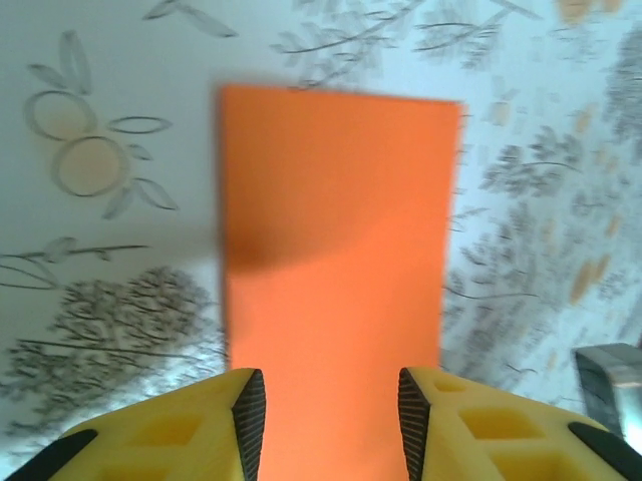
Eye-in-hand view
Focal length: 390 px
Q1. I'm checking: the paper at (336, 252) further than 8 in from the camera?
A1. no

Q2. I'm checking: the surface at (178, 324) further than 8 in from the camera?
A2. no

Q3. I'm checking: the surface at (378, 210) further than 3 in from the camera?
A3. yes

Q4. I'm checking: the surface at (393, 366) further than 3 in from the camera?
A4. yes

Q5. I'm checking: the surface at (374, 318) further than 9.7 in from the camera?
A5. no

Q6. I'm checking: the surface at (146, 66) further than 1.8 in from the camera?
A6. yes

